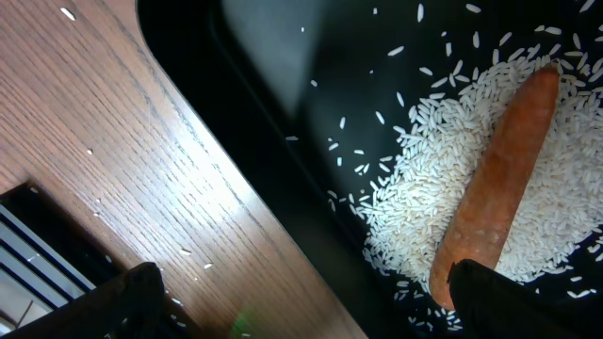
(1) From this vantage point, how far off is the point at (222, 118) in inches?
Solution: 5.0 inches
(2) Work out how far the point at (206, 266) is from the camera's viewpoint. Use inches.
Solution: 8.3 inches
(3) At what distance from the camera does the point at (115, 19) appear in inches?
Solution: 5.8 inches
